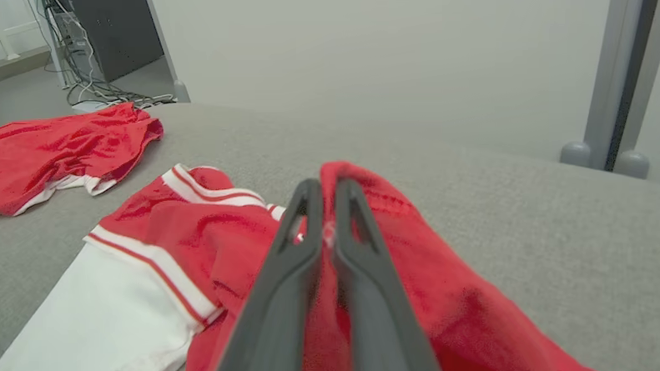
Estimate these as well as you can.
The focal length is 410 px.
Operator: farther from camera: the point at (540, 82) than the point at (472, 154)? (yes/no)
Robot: yes
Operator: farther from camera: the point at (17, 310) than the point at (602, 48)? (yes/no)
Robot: no
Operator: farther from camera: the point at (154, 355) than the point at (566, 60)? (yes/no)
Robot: no
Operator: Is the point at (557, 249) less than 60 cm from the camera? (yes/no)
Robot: yes
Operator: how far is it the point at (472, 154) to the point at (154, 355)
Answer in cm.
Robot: 30.1 cm
